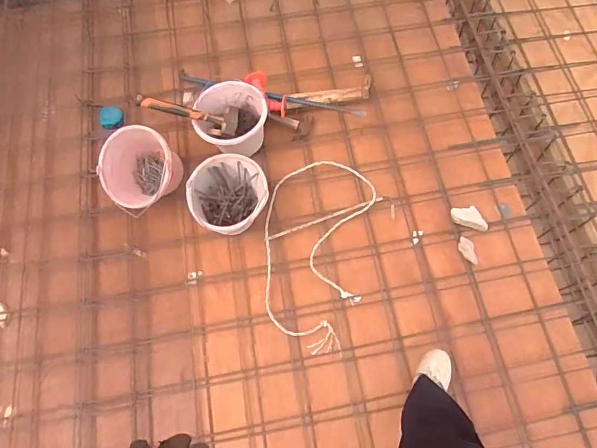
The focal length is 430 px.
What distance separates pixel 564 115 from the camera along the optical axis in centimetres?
168.3

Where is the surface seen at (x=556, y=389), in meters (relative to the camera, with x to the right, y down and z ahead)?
(0.759, 0.486, 1.218)

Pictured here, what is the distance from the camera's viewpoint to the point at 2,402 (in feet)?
4.283

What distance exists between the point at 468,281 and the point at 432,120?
0.664 m

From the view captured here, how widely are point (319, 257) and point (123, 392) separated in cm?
69.8

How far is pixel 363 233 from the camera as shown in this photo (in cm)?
144.4

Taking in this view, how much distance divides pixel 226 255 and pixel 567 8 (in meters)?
1.933

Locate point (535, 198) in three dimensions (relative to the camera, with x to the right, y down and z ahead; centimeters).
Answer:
(88.1, -9.3, 154.3)

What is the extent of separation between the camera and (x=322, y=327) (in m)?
1.309

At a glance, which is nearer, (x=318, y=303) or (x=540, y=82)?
(x=318, y=303)

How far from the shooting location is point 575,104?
1.685m

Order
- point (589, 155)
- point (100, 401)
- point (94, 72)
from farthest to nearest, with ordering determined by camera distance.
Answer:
point (94, 72), point (589, 155), point (100, 401)

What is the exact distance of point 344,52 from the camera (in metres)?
1.786

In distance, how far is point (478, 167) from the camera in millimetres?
1494

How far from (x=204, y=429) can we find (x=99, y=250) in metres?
0.678

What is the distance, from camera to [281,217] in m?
1.461

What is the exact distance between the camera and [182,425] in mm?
1245

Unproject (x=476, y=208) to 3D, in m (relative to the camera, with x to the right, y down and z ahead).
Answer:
(0.615, -0.053, 1.447)

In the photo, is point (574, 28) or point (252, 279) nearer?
point (252, 279)

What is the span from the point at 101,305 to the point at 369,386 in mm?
870

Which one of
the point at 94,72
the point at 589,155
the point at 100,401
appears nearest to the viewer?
the point at 100,401

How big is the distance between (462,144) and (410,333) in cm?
72.1

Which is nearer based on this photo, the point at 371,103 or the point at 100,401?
the point at 100,401
